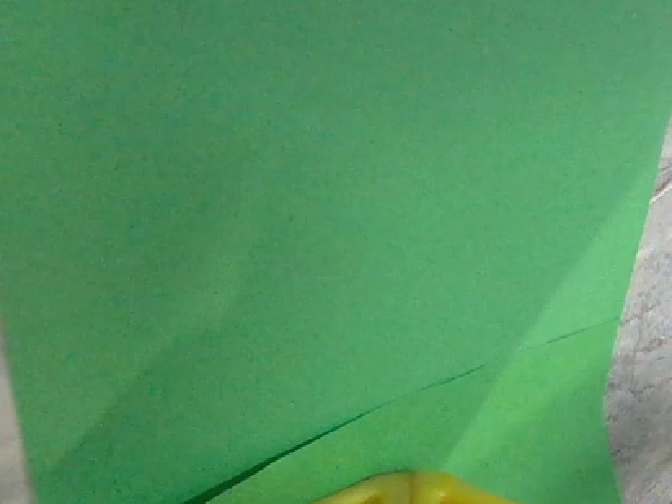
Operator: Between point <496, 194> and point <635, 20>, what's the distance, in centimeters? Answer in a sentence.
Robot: The estimated distance from point <635, 20> to point <496, 194> is 3.7cm.
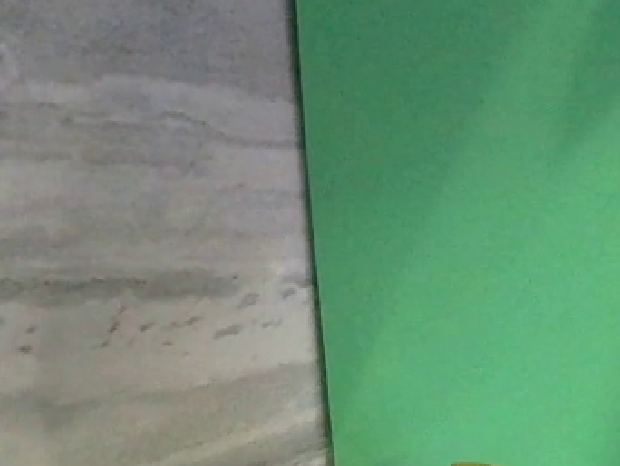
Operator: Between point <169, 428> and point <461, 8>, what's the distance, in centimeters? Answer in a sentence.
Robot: The estimated distance from point <461, 8> to point <169, 428> is 6.0cm.
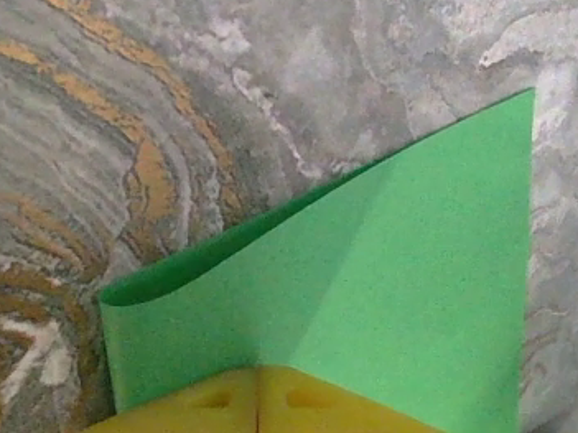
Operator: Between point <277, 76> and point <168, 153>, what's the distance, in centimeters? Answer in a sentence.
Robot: The estimated distance from point <168, 153> to point <277, 76> is 1.9cm.
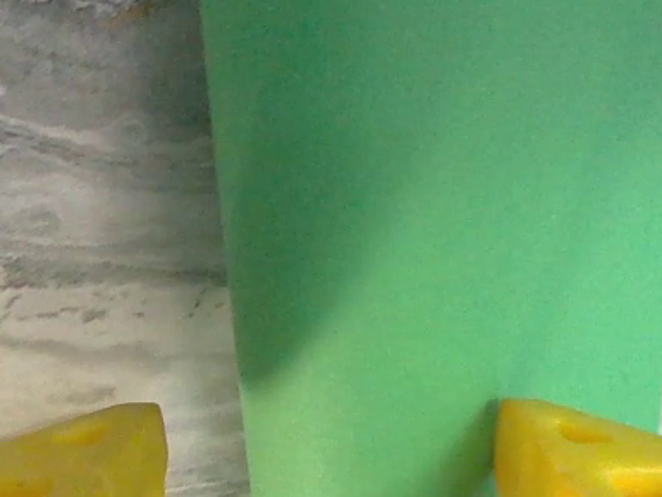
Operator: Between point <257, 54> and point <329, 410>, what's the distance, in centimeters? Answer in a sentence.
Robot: The estimated distance from point <329, 410> to point <257, 54> is 5.2cm.
